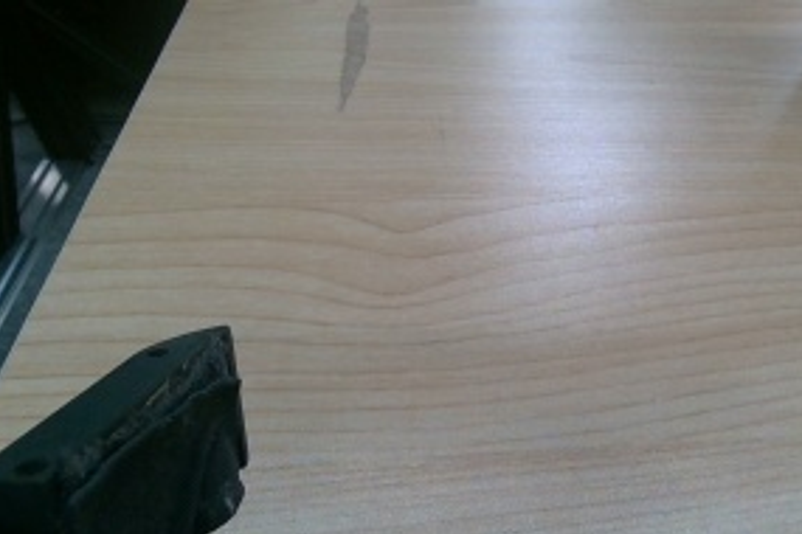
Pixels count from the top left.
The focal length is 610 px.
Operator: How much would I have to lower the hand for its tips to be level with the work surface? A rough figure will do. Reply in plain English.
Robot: The drop is 3 cm.
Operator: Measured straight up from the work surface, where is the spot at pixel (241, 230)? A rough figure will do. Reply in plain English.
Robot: Its height is 0 cm.
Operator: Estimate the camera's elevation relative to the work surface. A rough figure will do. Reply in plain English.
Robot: It's 12 cm up.
